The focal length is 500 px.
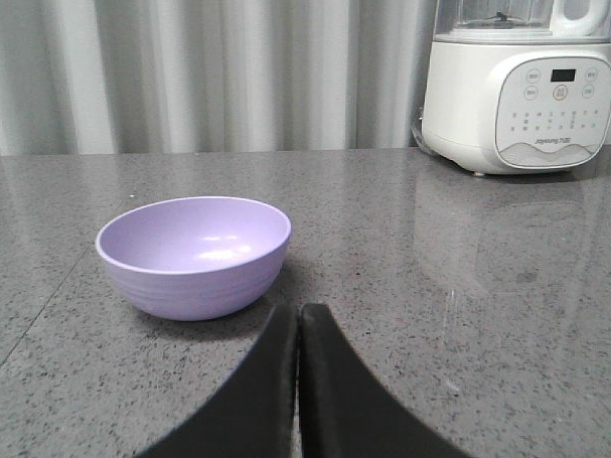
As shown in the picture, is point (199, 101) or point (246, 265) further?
point (199, 101)

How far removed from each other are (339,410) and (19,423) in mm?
254

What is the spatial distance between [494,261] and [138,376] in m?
0.300

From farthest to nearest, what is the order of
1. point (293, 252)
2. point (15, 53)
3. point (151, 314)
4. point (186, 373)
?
point (15, 53) → point (293, 252) → point (151, 314) → point (186, 373)

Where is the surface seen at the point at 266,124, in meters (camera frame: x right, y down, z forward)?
(-0.062, -0.165, 0.781)

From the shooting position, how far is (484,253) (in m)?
0.448

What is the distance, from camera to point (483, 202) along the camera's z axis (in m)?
0.566

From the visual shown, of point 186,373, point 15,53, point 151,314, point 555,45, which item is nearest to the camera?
point 186,373

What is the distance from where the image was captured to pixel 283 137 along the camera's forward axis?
2.654ft

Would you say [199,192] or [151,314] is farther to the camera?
[199,192]

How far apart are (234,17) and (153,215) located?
1.482 ft

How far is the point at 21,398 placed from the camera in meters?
0.280

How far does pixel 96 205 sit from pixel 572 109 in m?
0.561

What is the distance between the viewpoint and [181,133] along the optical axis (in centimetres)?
77.7

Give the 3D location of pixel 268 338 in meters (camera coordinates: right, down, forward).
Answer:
(-0.007, 0.021, 0.098)

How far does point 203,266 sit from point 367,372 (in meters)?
0.323

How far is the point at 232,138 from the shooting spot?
0.809 metres

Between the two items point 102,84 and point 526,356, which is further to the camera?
point 102,84

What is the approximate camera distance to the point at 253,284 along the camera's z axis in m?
0.319

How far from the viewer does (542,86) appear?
1.889ft

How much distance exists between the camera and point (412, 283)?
0.398 m

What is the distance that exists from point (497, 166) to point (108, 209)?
463 mm

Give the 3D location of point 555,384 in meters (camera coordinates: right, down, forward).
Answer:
(0.143, 0.089, 0.293)
